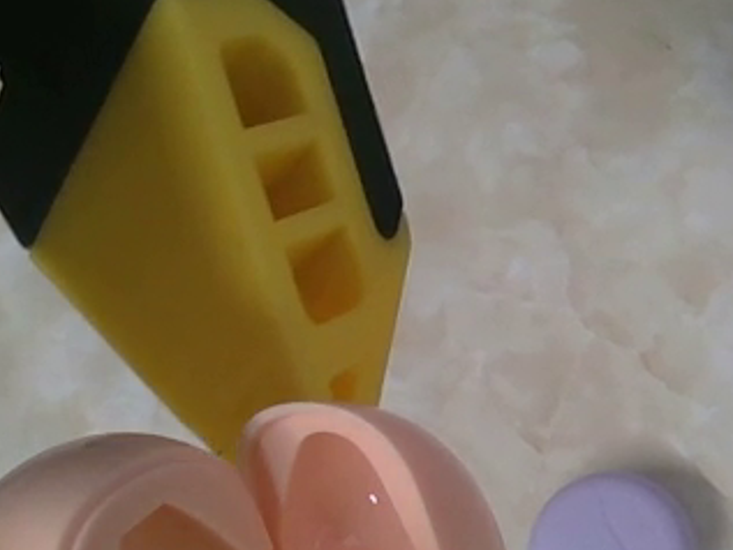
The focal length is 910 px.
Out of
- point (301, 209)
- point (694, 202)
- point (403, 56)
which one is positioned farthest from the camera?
point (403, 56)

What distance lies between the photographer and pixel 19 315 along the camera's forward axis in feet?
1.350

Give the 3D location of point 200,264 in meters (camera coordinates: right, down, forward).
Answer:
(-0.019, -0.001, 0.109)

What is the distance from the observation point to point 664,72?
31.8 cm

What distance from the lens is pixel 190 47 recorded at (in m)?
0.100

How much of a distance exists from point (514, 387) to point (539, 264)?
0.145 feet

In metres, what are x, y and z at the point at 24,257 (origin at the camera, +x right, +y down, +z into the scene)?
(-0.150, -0.007, 0.424)

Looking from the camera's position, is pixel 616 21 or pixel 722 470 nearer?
pixel 722 470

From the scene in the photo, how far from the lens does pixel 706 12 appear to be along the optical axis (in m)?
0.320

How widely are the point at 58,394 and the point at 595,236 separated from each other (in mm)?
225

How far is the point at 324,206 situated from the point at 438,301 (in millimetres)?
214

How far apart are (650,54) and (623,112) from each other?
0.024 m

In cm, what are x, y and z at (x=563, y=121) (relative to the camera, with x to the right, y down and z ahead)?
(7.1, -5.5, 32.8)

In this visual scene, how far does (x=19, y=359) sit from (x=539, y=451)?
0.233m

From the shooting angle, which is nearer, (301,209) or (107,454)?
(107,454)

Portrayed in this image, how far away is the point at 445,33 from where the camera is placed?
368mm

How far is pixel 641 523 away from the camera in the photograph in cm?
24.4

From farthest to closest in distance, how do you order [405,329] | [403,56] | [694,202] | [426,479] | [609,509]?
[403,56], [405,329], [694,202], [609,509], [426,479]

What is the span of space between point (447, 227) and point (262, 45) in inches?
9.05

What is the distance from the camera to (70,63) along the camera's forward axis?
11.5cm

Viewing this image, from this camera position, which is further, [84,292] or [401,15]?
[401,15]

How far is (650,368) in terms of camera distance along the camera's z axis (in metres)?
0.278

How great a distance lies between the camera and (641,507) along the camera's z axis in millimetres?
245
